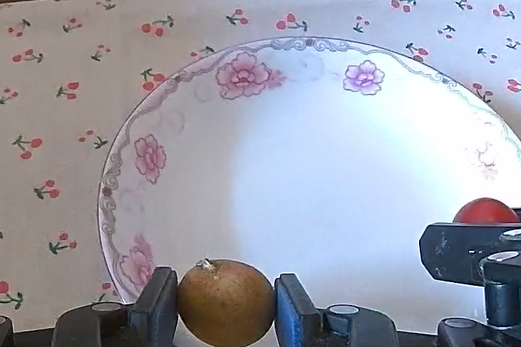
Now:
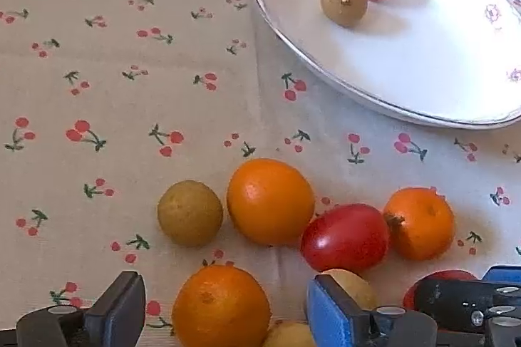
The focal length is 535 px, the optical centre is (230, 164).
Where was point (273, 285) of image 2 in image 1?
out of view
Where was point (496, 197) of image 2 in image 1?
out of view
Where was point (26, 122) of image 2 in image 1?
out of view
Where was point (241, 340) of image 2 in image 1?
out of view
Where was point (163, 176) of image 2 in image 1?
out of view
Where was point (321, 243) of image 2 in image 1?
out of view
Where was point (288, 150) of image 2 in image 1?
out of view
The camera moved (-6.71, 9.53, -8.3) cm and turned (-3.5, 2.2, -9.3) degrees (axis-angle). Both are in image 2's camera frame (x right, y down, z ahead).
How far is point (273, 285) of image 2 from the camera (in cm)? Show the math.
In image 1: out of view, so can't triangulate
Estimated depth ≈ 21.1 cm
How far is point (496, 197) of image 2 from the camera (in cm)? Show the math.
In image 1: out of view, so can't triangulate
Estimated depth ≈ 26.0 cm
